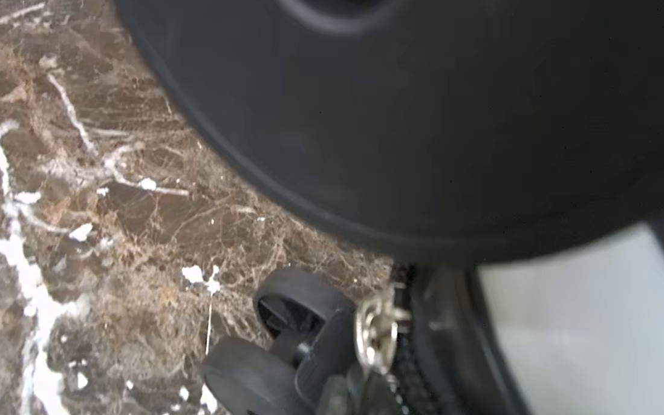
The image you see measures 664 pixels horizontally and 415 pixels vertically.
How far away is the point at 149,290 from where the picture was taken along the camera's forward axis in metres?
0.205

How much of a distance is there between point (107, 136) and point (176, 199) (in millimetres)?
67

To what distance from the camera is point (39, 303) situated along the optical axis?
0.197 meters

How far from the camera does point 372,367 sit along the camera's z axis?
0.082m

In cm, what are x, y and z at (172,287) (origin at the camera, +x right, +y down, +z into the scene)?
(-7.6, 3.5, 20.7)

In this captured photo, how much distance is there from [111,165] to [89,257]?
0.058 metres

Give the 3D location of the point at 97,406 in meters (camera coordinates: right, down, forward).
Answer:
(-0.093, 0.073, 0.176)

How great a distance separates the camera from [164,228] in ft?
0.737

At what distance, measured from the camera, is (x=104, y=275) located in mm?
207

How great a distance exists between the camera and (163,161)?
0.822 ft

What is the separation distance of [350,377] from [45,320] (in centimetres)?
16.3

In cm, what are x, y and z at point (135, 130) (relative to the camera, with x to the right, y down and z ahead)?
(-12.4, -4.7, 26.2)

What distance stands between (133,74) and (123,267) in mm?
148

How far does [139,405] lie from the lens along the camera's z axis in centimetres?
17.7

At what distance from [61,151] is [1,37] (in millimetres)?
133

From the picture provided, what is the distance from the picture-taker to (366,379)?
3.30 inches

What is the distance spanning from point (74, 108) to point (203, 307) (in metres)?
0.162

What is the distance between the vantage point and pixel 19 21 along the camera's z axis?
316 millimetres
